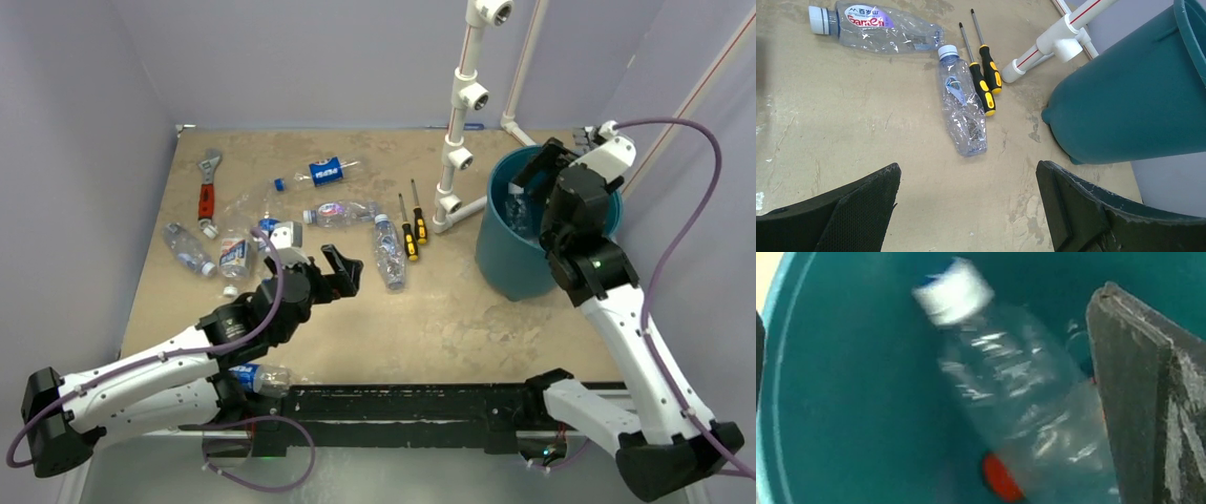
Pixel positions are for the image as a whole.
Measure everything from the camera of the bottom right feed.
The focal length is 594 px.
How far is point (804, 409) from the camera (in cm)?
26.5
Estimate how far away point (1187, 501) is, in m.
0.089
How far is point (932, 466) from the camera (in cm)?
31.5
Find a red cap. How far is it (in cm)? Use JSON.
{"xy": [999, 477], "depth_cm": 33.0}
